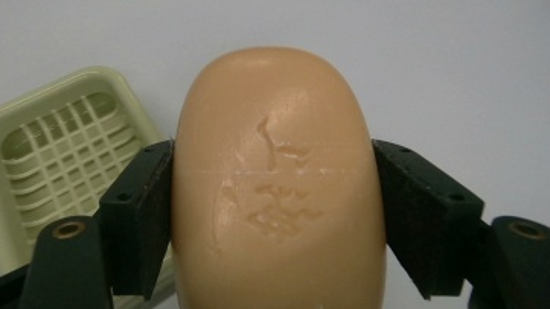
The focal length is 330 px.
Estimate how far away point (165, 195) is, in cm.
8.3
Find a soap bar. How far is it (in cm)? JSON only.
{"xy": [279, 238], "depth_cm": 7.1}
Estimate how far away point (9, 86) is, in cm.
22.1
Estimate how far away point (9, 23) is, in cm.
24.8
